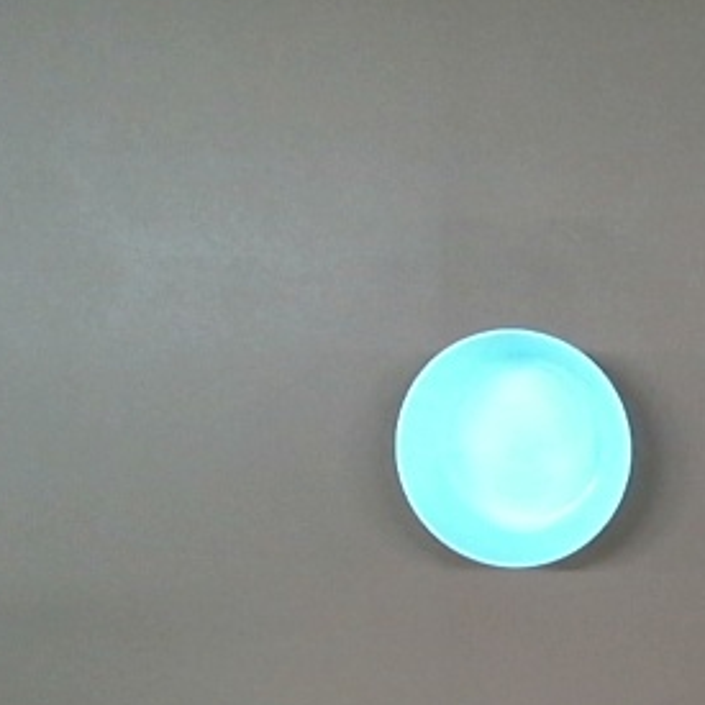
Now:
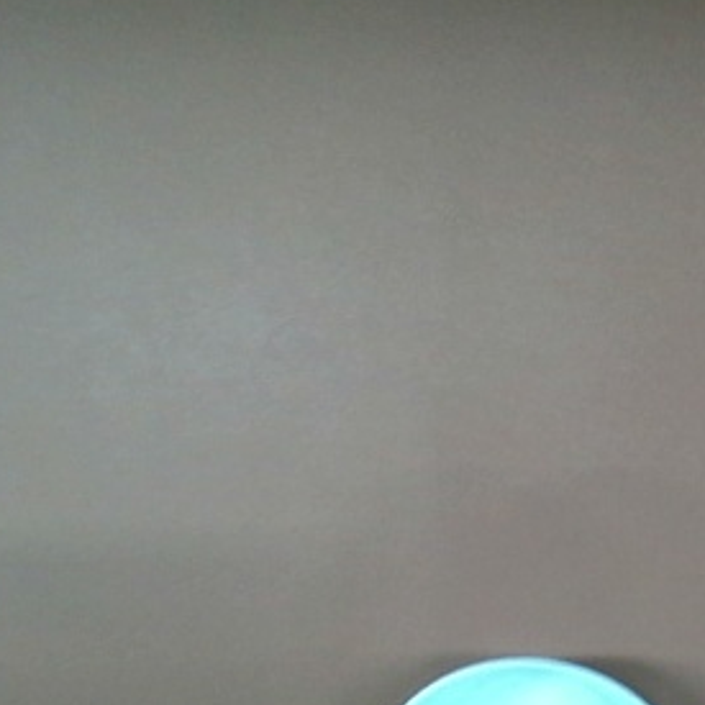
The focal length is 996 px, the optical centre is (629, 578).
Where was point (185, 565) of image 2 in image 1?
[266, 293]
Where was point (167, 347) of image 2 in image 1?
[253, 135]
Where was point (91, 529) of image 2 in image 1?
[196, 269]
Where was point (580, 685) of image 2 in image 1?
[545, 369]
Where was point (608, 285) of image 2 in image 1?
[562, 92]
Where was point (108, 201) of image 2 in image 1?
[210, 29]
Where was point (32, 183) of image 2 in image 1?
[153, 15]
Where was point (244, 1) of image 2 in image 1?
out of view
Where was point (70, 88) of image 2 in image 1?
out of view
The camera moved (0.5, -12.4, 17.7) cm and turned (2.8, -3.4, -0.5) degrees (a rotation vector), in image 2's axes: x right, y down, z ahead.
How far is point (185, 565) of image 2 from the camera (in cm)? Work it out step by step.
Same point in image 1: (266, 293)
Lens distortion: small
Corrected for the turn = (266, 293) rotated by (-2.8, 3.4, 0.5) degrees = (338, 347)
Shift in y = 347 − 565 = -218 px
Pixels from centre = 347 − 578 = -231 px
Depth = (focal length × move down − pixels from centre × move ahead) / shift = (996 × (-12.4) − (-231) × 17.7) / (-218) = (-12350.4 − (-4088.7)) / (-218) = -8261.7 / (-218) = 37.9 cm
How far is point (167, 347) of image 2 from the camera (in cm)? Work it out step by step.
Same point in image 1: (253, 135)
Lens distortion: small
Corrected for the turn = (253, 135) rotated by (-2.8, 3.4, 0.5) degrees = (329, 197)
Shift in x = 329 − 167 = 162 px
Pixels from centre = 329 − 629 = -300 px
Depth = (focal length × move right − pixels from centre × move ahead) / shift = (996 × 0.5 − (-300) × 17.7) / 162 = (498 − (-5310)) / 162 = 5808 / 162 = 35.9 cm
